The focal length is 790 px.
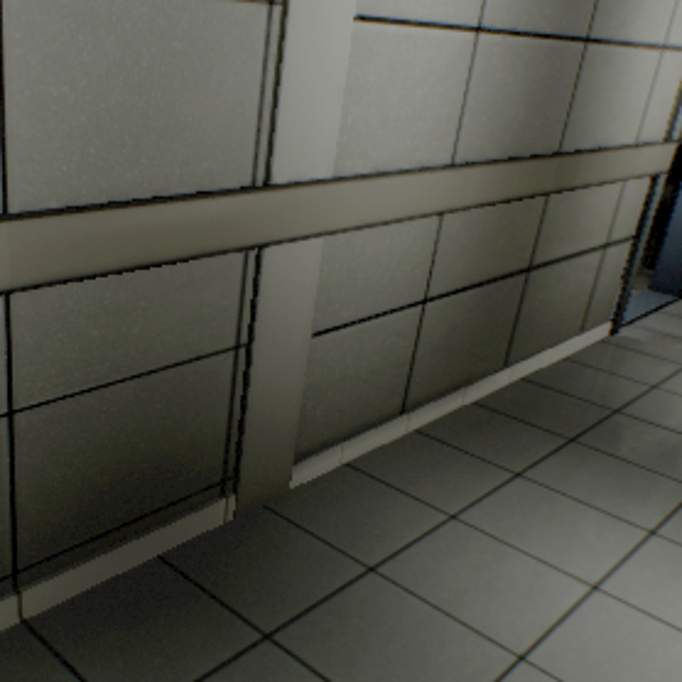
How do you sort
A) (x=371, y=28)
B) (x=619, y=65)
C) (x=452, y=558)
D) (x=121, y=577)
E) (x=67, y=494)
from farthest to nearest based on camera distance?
1. (x=619, y=65)
2. (x=452, y=558)
3. (x=371, y=28)
4. (x=121, y=577)
5. (x=67, y=494)

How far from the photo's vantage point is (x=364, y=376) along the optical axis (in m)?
3.15

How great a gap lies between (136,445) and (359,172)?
117cm

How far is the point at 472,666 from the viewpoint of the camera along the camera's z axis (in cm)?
223

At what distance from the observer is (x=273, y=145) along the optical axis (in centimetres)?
228

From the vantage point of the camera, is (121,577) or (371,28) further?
(371,28)

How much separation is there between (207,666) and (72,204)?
1.25 m

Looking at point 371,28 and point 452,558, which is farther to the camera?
point 452,558

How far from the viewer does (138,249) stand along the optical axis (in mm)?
1948

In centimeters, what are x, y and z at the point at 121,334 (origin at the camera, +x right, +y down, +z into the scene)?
(-59, -2, 204)

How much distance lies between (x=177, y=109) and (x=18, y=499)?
3.57 ft

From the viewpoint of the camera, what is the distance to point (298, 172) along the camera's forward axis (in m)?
2.40

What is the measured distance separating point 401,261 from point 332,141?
726 mm

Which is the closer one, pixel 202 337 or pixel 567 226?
pixel 202 337

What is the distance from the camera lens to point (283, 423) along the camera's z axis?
275cm

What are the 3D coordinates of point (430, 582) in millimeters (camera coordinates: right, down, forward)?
(262, 767, 2556)

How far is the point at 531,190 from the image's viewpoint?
12.0 ft

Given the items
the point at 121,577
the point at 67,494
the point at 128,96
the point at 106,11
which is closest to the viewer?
the point at 106,11

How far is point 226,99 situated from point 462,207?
1.36 meters

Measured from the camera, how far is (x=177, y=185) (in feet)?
6.73

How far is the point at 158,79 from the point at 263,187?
472 millimetres

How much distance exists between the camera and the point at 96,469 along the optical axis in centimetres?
212

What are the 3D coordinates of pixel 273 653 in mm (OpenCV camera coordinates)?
(-191, 858, 2113)
